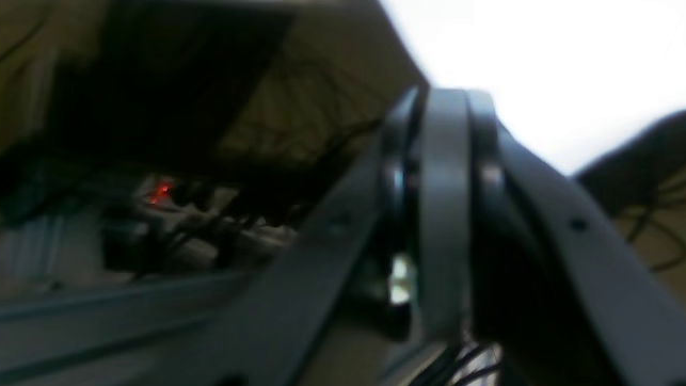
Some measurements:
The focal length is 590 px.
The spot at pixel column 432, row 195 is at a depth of 9.2 cm.
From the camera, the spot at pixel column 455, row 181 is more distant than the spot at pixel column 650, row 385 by 3.9 cm.
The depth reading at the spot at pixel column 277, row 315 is 7.1 cm.
